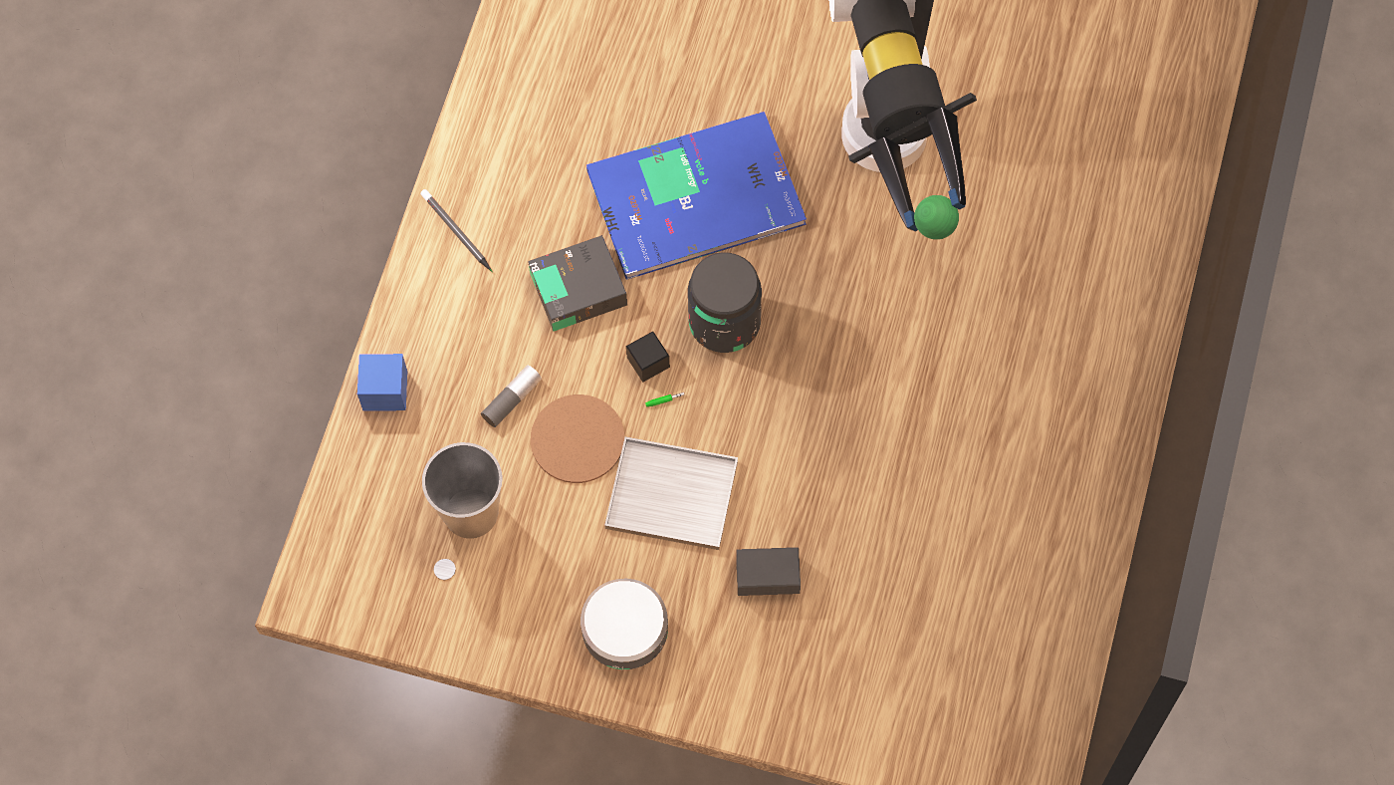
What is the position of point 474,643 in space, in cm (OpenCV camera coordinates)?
(-21.9, 24.6, 252.0)

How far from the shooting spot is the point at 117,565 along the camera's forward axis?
320.2 centimetres

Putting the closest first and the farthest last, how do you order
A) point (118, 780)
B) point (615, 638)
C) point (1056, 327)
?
1. point (615, 638)
2. point (1056, 327)
3. point (118, 780)

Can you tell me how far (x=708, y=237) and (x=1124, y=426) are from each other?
1.547 ft

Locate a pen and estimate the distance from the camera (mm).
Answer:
(455, 228), 2688 mm

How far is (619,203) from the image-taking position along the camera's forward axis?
269.1 cm

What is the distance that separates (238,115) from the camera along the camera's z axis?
345.0 centimetres

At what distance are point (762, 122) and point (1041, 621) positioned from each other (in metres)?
0.614

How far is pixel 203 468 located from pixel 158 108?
1.743ft

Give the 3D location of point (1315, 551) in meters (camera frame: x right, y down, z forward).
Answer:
(0.770, 0.198, 3.190)

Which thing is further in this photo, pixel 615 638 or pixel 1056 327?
pixel 1056 327

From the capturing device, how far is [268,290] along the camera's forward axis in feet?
10.982

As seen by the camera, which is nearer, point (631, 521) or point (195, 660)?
point (631, 521)

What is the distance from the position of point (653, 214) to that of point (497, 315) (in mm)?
196

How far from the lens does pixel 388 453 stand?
2.599m

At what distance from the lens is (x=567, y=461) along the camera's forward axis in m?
2.589

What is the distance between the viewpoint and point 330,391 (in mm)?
3291

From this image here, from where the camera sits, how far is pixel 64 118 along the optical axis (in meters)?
3.451

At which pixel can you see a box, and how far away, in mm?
(578, 283), 2636 mm
